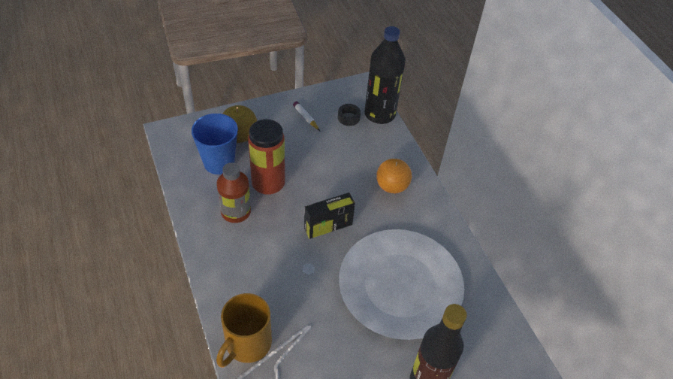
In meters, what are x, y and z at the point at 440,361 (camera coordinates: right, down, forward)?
(0.149, 0.246, 0.937)

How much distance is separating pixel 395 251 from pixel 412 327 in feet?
0.514

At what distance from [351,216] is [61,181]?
56.62 inches

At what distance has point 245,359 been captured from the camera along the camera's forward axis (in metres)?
1.054

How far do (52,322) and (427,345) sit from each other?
1407 mm

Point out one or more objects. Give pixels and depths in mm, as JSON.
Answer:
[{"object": "bottle", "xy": [384, 78], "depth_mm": 1313}, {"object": "jar", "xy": [267, 156], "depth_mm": 1186}, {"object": "plate", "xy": [399, 283], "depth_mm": 1169}, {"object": "cup", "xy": [214, 135], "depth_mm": 1308}]

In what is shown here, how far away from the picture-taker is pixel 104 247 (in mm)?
2113

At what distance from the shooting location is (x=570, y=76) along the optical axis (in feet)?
4.235

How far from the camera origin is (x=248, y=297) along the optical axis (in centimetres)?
104.4

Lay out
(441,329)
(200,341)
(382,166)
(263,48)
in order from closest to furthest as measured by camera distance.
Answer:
(441,329) < (382,166) < (200,341) < (263,48)

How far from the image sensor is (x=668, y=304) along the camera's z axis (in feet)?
3.941

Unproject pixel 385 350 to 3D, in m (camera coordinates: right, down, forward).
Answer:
(0.082, 0.270, 1.092)

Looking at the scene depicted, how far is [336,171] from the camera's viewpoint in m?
1.326

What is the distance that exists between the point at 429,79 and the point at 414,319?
1725 mm

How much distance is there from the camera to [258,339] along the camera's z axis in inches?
39.88

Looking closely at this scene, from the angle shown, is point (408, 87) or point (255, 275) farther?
point (408, 87)

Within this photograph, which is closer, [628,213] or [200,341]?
[628,213]

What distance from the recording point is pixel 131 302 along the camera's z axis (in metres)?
1.998
